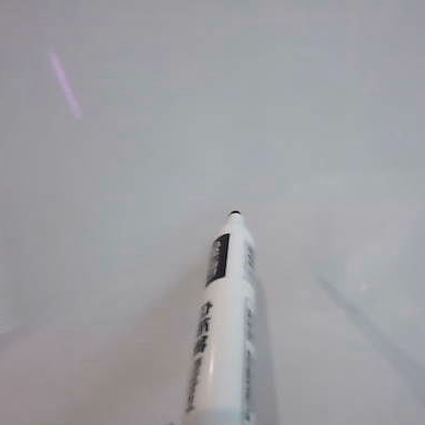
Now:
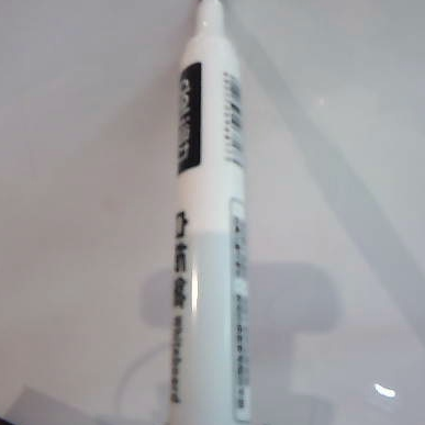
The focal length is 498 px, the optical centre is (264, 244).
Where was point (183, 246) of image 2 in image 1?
moved
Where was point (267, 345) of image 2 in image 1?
out of view
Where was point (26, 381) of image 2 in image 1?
out of view
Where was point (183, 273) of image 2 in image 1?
moved
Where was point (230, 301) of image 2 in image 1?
moved
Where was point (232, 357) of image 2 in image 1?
moved
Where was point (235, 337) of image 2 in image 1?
moved
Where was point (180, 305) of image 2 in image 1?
moved
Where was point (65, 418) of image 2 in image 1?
out of view
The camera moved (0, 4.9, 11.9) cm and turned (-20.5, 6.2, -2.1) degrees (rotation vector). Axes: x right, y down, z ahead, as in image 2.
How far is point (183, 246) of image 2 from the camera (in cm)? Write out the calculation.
Match in image 1: it moved, so can't triangulate
Depth by eye ≈ 10.2 cm
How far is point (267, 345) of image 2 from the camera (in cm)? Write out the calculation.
Match in image 1: out of view, so can't triangulate
Depth by eye ≈ 21.9 cm
